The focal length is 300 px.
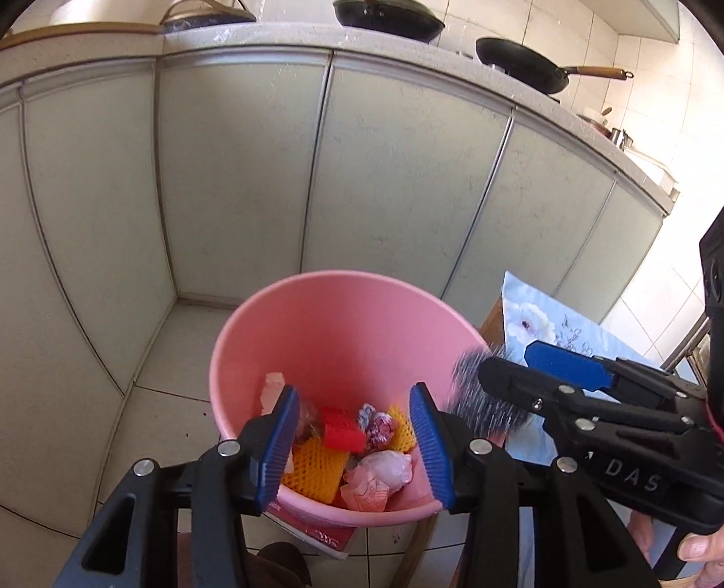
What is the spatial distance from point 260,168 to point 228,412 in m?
0.56

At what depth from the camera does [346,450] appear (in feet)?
0.97

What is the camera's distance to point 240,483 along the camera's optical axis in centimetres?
6.3

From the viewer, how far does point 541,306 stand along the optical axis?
0.33m

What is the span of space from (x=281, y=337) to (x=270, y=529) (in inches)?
17.99

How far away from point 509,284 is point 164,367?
2.583 feet

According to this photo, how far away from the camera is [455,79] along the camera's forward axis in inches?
18.67

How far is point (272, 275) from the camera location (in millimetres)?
766

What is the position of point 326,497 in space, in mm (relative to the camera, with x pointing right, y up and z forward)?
(-34, -192, 235)

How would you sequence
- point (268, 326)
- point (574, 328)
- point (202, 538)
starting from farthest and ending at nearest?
point (574, 328) → point (268, 326) → point (202, 538)

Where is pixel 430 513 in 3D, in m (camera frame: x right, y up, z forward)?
(0.039, -0.120, 0.129)

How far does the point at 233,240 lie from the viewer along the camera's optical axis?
692 millimetres

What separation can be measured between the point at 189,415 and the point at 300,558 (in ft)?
1.32

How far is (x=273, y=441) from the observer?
3.13 inches

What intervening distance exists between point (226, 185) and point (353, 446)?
23.33 inches

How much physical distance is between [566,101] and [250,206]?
4.448 feet

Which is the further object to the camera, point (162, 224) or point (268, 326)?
point (162, 224)

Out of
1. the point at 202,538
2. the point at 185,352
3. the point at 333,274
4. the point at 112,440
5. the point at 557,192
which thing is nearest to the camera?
the point at 202,538

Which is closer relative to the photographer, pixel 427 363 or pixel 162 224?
pixel 427 363

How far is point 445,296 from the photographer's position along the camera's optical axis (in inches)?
32.87

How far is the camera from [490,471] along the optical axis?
0.209ft

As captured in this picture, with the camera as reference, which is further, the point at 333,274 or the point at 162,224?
the point at 162,224

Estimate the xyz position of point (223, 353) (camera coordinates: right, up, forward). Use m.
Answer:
(-0.096, -0.040, 0.189)
